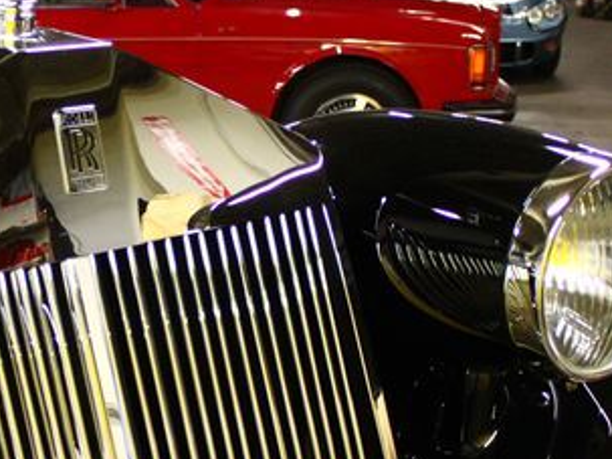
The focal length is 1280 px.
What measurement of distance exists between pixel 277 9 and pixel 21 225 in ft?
20.8

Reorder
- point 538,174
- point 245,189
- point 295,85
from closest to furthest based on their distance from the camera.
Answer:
point 245,189 < point 538,174 < point 295,85

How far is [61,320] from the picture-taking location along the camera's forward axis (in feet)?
3.98

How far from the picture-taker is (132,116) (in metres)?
1.38

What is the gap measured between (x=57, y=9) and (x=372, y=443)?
602 cm

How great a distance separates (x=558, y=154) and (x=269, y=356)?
2.02ft

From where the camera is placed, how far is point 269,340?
4.49 feet

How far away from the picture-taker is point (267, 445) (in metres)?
1.36

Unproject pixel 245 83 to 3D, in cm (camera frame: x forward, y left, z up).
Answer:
(735, 35, 83)

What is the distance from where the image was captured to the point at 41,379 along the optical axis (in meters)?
1.20

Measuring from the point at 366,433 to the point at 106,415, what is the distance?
0.37 m

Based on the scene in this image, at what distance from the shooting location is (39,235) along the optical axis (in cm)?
122

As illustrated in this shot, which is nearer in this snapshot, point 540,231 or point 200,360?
point 200,360

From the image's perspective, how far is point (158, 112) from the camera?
1.42 m

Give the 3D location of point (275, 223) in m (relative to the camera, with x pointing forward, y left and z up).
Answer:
(1.41, 0.03, 0.01)

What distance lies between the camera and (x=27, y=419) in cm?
119

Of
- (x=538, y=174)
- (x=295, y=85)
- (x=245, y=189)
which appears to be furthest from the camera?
(x=295, y=85)

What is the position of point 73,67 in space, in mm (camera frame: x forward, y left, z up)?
(1334, 244, 170)

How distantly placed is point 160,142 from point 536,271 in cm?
49

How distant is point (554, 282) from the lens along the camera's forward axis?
1568mm

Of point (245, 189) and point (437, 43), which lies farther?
point (437, 43)

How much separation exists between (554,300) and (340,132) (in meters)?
0.56

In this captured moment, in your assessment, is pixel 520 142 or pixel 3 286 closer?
pixel 3 286
